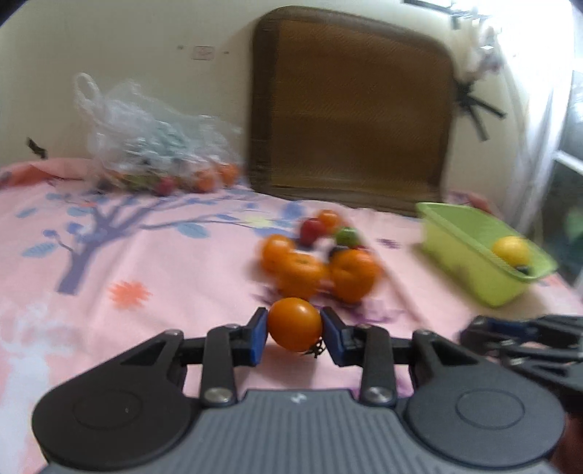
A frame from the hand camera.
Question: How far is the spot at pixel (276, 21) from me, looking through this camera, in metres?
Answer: 0.305 metres.

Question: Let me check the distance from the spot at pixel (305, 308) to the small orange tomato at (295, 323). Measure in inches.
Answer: Straight line: 0.4 inches.

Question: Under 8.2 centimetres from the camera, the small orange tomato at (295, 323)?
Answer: No

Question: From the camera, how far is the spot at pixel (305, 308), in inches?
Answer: Maybe 5.4 inches.

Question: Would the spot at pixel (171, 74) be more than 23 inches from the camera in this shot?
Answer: No

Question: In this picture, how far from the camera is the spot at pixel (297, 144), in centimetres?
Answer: About 42.3 centimetres.

